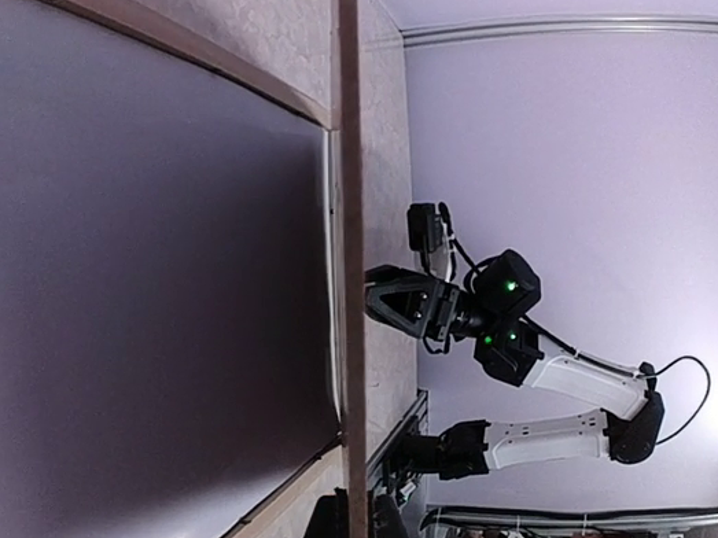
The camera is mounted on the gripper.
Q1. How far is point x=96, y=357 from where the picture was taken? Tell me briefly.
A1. The camera is 0.218 m from point x=96, y=357.

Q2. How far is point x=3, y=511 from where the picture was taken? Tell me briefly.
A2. The camera is 0.154 m from point x=3, y=511.

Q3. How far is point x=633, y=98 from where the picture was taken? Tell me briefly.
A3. The camera is 0.810 m from point x=633, y=98.

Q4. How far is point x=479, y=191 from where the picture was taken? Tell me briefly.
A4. The camera is 0.920 m from point x=479, y=191.

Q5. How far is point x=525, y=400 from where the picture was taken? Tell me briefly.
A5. The camera is 0.906 m from point x=525, y=400.

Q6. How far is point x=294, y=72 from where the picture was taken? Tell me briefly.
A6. The camera is 0.438 m from point x=294, y=72.

